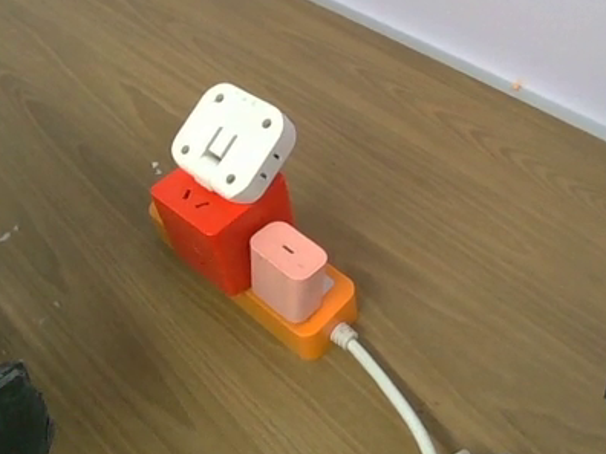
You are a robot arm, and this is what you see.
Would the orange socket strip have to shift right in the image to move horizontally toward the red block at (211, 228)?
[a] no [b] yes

a

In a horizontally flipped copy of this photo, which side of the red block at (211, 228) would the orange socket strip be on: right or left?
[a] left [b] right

a

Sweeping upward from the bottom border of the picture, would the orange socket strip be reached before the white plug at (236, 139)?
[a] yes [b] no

a

